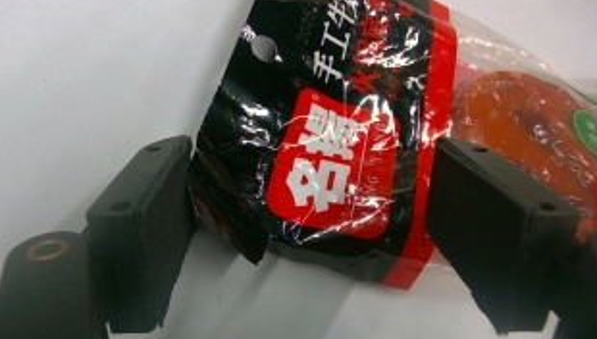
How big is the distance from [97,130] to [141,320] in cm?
6.3

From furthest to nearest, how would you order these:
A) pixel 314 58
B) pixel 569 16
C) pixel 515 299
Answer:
pixel 569 16 > pixel 314 58 > pixel 515 299

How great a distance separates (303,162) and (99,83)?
0.206 ft

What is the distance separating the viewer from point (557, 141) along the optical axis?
5.14 inches

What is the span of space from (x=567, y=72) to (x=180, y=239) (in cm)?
17.3

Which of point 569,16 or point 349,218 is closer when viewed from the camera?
point 349,218

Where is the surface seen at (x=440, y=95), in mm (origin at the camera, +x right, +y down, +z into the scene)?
(44, -23, 132)

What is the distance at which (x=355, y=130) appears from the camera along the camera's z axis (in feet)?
0.401

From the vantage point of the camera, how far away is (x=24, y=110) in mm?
110

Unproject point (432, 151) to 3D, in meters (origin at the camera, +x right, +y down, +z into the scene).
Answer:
(0.038, -0.005, 0.121)

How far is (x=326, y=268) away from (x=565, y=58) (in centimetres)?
14.3

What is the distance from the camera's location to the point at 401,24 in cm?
14.5

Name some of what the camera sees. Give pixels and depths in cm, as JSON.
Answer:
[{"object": "packet", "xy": [359, 149], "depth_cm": 11.9}]

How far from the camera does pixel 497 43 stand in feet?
0.510

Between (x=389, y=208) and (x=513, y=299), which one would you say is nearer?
(x=513, y=299)

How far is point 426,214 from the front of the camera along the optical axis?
4.33 inches

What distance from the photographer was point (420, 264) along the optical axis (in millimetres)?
111

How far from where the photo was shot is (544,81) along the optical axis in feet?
0.471
